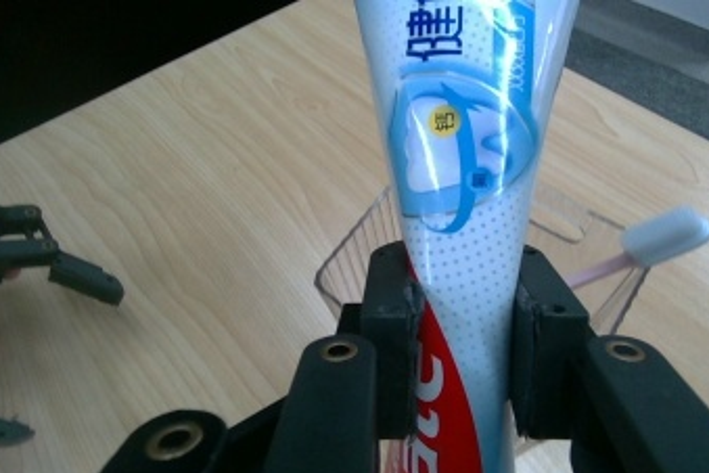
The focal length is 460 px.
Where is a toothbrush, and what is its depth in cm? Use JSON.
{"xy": [670, 235], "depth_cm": 15.9}
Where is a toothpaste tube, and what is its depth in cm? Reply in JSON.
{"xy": [465, 55], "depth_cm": 7.7}
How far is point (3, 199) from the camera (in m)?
0.369
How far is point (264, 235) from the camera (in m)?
0.334
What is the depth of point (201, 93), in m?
0.431
